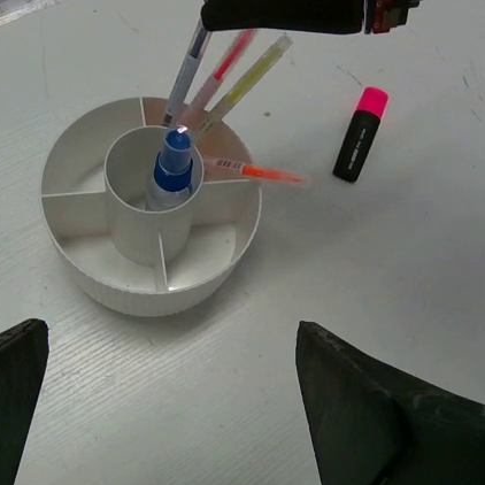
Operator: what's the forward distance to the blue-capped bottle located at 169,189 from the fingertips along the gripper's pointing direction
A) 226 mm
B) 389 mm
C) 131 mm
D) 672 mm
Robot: C) 131 mm
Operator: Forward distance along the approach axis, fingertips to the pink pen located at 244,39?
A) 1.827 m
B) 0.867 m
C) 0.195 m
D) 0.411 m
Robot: C) 0.195 m
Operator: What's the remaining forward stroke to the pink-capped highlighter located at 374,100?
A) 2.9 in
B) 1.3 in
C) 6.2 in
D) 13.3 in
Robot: D) 13.3 in
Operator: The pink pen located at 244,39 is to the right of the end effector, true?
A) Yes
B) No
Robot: A) Yes
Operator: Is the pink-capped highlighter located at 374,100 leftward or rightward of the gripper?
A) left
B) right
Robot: B) right
